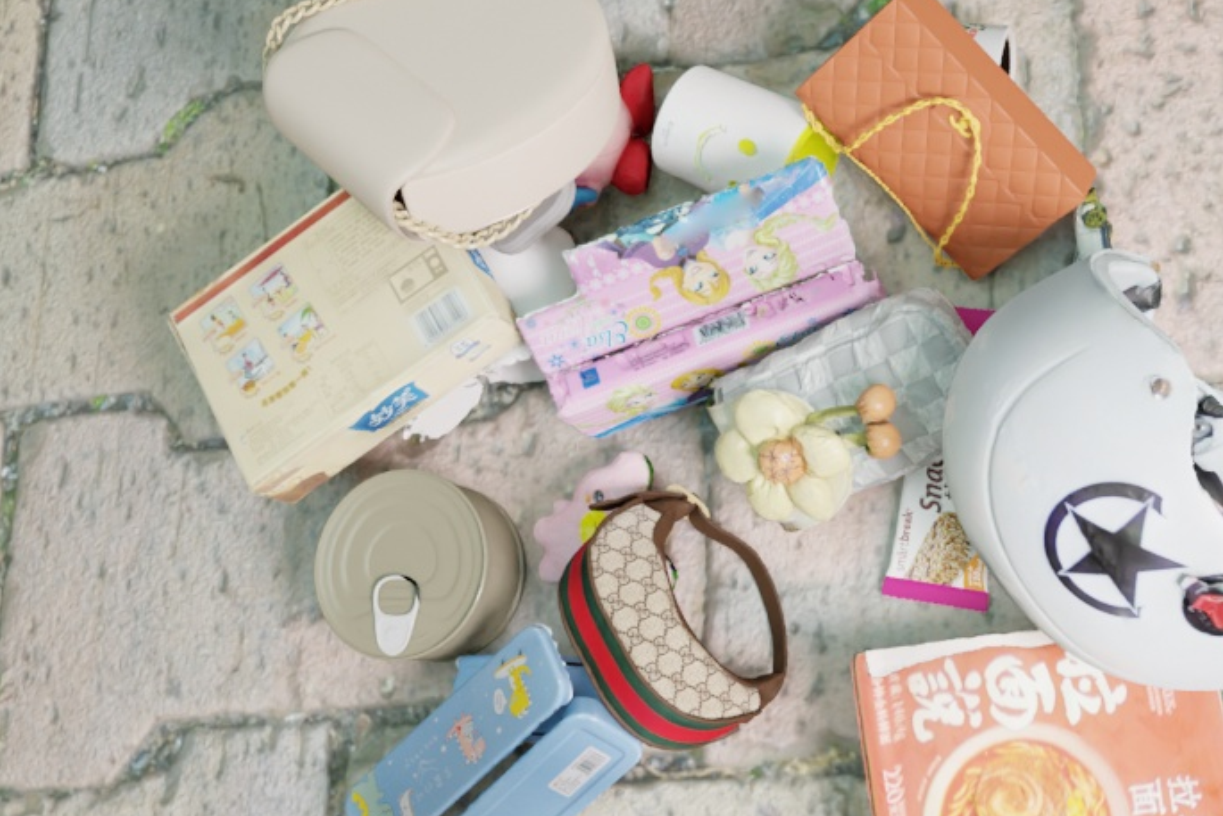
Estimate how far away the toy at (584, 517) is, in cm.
110.6
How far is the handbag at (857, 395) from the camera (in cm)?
102.6
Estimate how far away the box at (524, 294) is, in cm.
115.4
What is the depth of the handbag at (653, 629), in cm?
104.7
